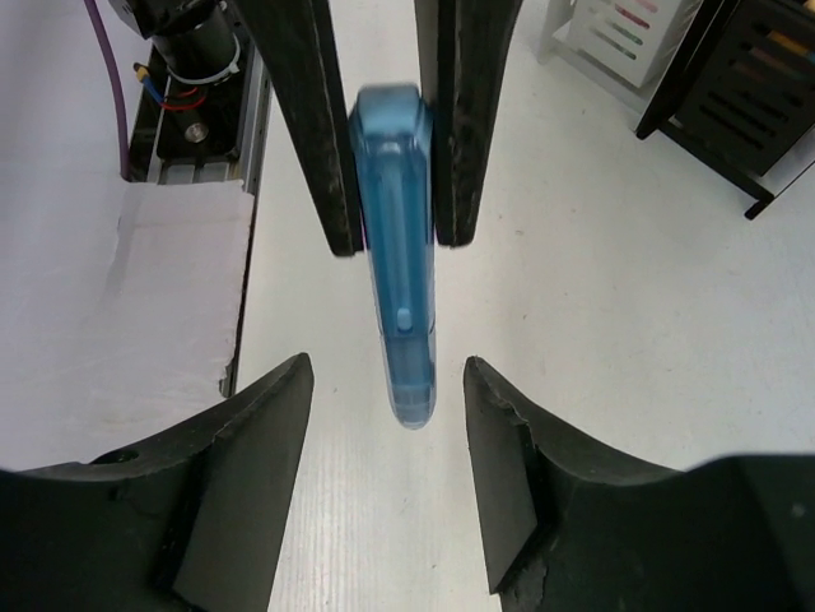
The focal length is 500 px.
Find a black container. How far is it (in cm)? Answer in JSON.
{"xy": [748, 105], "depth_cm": 31.7}
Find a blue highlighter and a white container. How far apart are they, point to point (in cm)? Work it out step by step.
Blue highlighter: at (391, 121), depth: about 7.6 cm
White container: at (632, 37), depth: about 35.5 cm
Difference in the image plane: about 23.5 cm
Depth difference = 35.5 - 7.6 = 27.9 cm
Straight-line distance = sqrt(difference in the image plane^2 + depth difference^2) = sqrt(23.5^2 + 27.9^2) = 36.5 cm
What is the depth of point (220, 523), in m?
0.08
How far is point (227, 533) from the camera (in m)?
0.08
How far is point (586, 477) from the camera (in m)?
0.06
